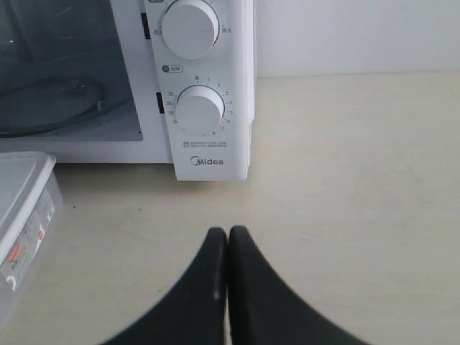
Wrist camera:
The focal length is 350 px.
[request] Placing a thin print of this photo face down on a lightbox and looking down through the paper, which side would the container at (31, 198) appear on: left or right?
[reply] Right
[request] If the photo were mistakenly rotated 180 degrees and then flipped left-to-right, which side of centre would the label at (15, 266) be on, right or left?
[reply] Left
